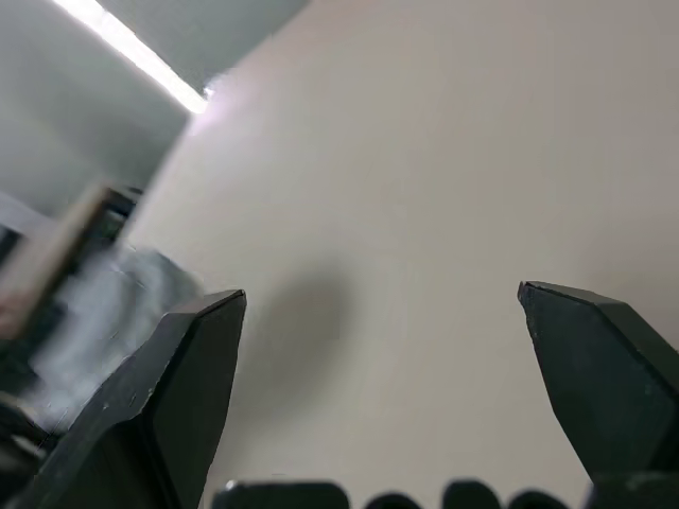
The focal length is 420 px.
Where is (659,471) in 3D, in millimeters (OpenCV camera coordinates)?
(47, 32, 61)

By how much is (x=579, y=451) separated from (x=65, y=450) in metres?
0.084

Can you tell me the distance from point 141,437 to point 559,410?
77 mm

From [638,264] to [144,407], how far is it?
0.146 metres

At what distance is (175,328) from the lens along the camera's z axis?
0.074m

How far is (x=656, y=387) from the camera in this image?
61mm

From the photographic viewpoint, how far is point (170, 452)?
6.2cm

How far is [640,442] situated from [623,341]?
0.049ft

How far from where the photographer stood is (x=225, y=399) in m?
0.084

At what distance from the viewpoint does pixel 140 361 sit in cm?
6.7

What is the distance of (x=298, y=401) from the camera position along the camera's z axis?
0.207 meters

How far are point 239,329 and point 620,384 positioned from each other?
74 mm

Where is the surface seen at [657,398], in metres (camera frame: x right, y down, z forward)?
(0.046, 0.021, 0.061)

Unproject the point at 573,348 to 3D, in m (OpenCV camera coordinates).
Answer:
(0.046, 0.018, 0.081)

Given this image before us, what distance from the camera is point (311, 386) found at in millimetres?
207

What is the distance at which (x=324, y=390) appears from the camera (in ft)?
0.657

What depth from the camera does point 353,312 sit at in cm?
21.4
